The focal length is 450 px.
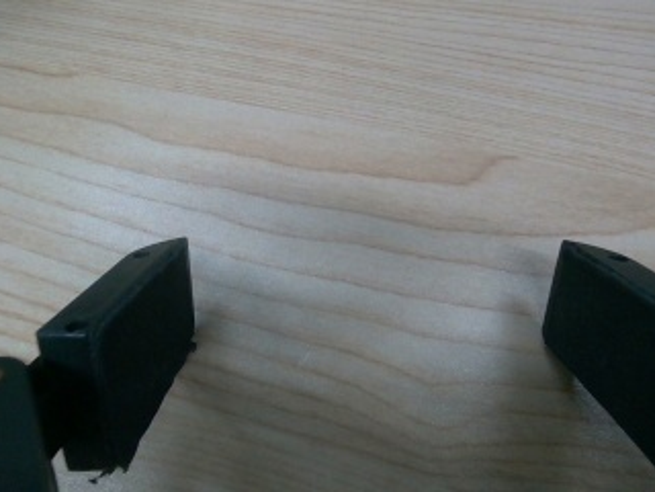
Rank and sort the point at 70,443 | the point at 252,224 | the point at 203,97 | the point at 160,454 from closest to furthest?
the point at 70,443 → the point at 160,454 → the point at 252,224 → the point at 203,97

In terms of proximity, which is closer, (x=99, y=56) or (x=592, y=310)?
(x=592, y=310)

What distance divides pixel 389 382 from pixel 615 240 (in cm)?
6.8

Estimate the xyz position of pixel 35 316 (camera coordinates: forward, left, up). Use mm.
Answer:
(103, 68, -17)

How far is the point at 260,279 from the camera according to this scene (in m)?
0.11

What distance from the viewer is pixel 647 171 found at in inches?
4.77

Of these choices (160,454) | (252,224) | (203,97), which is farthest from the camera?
(203,97)

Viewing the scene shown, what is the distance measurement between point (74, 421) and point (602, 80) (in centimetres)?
16.1

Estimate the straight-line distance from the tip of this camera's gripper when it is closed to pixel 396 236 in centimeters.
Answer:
1.3

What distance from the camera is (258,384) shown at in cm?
9.6

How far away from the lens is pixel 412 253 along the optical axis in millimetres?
110

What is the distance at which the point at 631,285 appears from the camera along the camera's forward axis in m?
0.07

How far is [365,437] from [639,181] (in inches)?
3.92

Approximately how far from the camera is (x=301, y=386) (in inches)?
3.77

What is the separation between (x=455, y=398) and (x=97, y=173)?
0.11m

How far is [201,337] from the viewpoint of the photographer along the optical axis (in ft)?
0.33

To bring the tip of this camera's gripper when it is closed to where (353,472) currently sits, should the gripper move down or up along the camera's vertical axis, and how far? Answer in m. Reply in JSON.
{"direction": "down", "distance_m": 0.038}

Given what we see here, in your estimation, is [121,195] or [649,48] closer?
[121,195]

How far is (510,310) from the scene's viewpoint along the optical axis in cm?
10.3

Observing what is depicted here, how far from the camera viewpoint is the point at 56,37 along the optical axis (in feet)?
0.49

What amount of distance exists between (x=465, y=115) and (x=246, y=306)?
84 mm

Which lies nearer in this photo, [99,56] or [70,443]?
[70,443]

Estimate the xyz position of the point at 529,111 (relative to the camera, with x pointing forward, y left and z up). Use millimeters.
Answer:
(132, -60, 40)

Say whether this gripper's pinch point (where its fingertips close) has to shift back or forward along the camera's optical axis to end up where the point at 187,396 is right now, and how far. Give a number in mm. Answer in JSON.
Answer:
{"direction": "back", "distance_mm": 18}

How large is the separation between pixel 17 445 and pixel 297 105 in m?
0.11

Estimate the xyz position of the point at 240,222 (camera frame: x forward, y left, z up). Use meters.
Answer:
(0.115, 0.022, 0.006)

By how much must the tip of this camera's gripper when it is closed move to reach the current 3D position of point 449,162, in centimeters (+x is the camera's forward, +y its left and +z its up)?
(1.1, -2.5, 2.9)
